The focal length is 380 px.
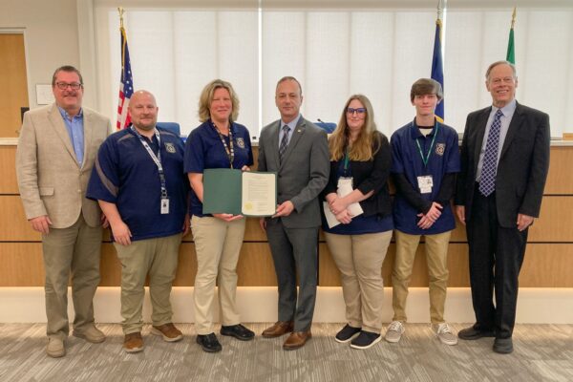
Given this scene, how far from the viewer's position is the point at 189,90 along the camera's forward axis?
5.65 m

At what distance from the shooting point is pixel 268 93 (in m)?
5.64

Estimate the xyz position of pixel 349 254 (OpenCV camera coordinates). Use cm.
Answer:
(40, 40, 244)

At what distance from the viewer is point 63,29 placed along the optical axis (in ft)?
17.9

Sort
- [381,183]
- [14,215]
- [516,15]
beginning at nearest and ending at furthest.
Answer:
[381,183] → [14,215] → [516,15]

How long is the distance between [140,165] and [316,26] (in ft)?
13.4

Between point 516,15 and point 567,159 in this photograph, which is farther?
point 516,15

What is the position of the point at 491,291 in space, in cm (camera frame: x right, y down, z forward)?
(134, 66, 251)

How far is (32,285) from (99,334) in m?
0.70

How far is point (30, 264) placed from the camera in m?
2.76

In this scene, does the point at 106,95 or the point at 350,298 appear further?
the point at 106,95

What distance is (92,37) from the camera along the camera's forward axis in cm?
541

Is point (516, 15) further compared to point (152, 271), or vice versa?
point (516, 15)

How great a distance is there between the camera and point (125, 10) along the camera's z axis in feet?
17.9

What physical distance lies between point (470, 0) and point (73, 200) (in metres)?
5.70

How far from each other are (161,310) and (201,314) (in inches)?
13.3

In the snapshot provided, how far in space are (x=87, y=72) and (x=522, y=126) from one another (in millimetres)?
5445

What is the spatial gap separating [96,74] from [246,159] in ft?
13.9

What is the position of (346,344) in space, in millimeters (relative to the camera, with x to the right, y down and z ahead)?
(389, 998, 2502)

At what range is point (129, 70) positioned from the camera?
5.01 meters

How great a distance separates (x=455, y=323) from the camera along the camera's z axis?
9.16ft

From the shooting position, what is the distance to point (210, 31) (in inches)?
217

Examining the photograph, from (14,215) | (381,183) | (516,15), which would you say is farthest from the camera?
(516,15)
